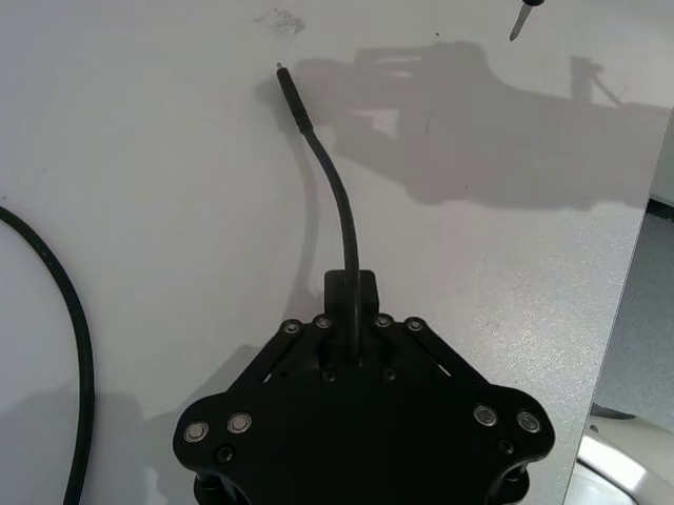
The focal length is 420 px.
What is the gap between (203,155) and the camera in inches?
7.77

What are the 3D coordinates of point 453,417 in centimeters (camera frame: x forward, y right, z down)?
(10.1, 2.8, 3.9)

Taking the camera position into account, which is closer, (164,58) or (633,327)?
(164,58)

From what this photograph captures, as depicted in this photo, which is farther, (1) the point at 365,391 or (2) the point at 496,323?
(2) the point at 496,323

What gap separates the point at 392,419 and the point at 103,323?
131 millimetres

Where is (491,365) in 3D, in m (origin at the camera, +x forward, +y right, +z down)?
(0.170, 0.063, 0.044)

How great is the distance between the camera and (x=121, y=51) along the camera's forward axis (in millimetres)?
216

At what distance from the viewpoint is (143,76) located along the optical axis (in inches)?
8.32

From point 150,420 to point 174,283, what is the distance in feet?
0.18

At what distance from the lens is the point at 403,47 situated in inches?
8.77

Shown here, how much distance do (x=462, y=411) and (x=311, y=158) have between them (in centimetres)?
13.6

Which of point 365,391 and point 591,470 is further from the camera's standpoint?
point 591,470

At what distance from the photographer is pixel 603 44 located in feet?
0.75

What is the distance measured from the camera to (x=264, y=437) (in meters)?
0.10

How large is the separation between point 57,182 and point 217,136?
7.6 cm

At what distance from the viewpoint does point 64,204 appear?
18.7 centimetres

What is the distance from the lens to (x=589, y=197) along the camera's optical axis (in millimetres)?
196

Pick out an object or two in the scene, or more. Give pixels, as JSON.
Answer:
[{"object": "data cable", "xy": [343, 210]}]
